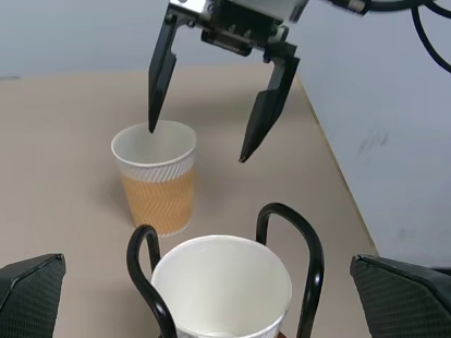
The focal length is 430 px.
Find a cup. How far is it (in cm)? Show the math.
Location: (160, 206)
Endpoints: (121, 178), (193, 178)
Span in pixels = 193 - 121 = 72 px
Actual span ≈ 5.8 cm
Depth = focal length * actual span / span in pixels = 430 * 5.8 / 72 = 34.6 cm
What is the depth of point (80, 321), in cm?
31.4
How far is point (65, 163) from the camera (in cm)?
47.6
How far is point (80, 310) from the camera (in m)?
0.32
